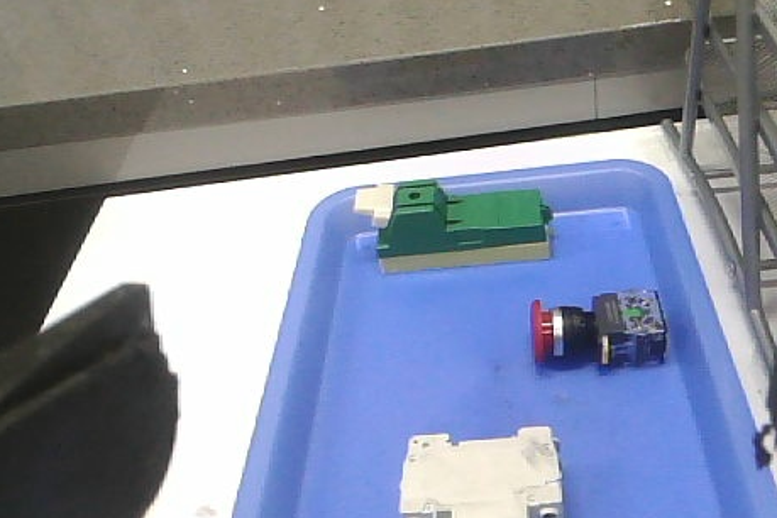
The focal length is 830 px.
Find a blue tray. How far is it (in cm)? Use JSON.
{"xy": [385, 359], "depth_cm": 51.0}
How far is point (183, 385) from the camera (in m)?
0.51
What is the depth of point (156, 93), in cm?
64.6
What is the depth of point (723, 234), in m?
0.54
